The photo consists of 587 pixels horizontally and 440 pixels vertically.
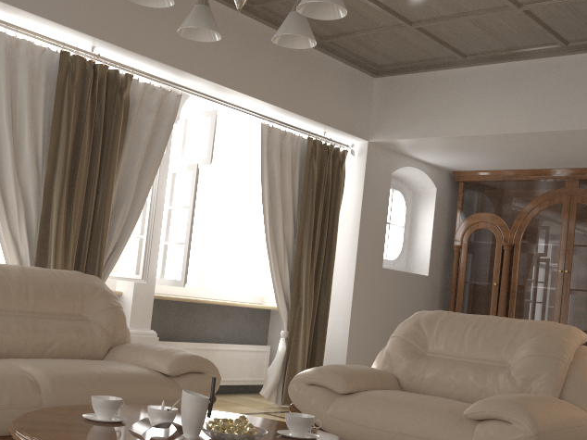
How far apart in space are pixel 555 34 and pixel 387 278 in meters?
2.59

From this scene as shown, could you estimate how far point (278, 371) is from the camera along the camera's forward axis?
650 centimetres

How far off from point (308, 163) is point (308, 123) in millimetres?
320

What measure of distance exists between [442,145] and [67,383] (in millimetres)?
4446

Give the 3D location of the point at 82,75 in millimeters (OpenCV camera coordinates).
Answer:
(-1281, -877, 4991)

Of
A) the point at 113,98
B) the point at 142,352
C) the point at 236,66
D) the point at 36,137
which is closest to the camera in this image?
the point at 142,352

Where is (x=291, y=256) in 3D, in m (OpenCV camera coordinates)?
(-0.02, 0.29, 6.65)

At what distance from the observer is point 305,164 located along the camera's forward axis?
21.9ft

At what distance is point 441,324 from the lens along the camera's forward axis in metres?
4.36

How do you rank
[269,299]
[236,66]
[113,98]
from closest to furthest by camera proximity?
[113,98] < [236,66] < [269,299]

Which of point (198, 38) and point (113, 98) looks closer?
point (198, 38)

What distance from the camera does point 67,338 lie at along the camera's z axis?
396 centimetres

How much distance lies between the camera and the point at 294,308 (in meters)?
6.58

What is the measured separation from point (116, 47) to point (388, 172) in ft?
10.1

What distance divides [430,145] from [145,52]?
2830 mm

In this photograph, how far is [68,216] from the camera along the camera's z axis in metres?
4.88

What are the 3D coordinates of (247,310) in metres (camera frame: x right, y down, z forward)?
(-0.41, 0.81, 7.31)

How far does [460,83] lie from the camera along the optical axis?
664cm

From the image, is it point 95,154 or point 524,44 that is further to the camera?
point 524,44

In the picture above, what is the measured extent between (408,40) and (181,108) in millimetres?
1847

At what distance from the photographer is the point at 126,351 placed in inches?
162

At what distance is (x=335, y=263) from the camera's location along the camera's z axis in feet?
23.5
